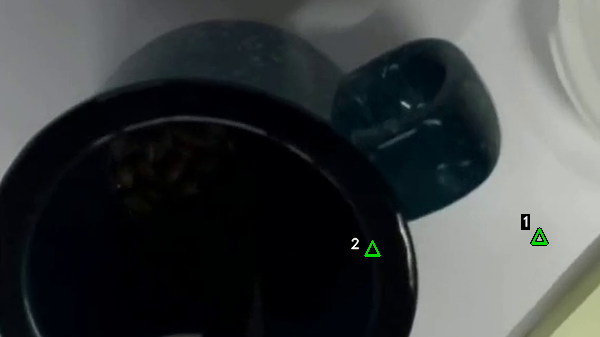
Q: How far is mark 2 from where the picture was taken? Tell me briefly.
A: Roughly 17 cm.
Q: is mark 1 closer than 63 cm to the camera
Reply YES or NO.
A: YES.
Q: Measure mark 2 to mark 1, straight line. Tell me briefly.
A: Roughly 13 cm in a straight line.
